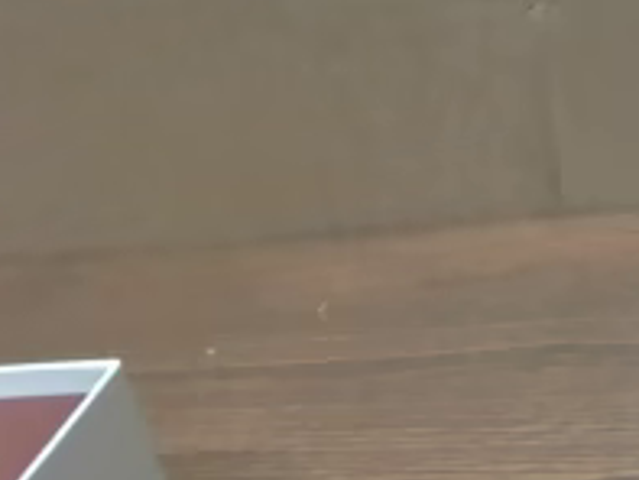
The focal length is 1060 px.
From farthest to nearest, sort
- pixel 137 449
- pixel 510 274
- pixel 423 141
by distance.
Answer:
pixel 423 141 > pixel 510 274 > pixel 137 449

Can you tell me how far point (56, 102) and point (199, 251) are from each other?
130 mm

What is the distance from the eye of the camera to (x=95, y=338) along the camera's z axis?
625 mm

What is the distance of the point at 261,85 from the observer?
0.659 metres

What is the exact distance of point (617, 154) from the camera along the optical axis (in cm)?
60.2

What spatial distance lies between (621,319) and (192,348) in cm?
22.9

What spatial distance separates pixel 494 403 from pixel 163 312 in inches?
9.52

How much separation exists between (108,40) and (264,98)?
0.103 m

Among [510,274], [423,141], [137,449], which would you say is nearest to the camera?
[137,449]

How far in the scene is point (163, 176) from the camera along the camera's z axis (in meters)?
0.710

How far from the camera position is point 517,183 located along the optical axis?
631mm

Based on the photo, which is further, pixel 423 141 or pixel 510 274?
pixel 423 141

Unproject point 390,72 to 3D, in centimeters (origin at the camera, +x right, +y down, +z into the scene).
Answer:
(4.4, -9.9, 62.6)

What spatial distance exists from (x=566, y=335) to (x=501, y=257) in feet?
0.343

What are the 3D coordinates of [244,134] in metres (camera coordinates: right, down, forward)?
(-0.043, -0.066, 0.677)

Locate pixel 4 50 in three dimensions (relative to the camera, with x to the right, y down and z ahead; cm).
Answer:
(-19.3, -11.9, 70.5)

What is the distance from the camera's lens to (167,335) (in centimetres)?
60.7

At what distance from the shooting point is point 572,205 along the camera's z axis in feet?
2.053

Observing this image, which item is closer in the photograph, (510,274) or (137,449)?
(137,449)

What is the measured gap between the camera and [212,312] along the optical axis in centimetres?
62.1

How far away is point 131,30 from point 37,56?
0.229 ft

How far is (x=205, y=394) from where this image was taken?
0.535 meters
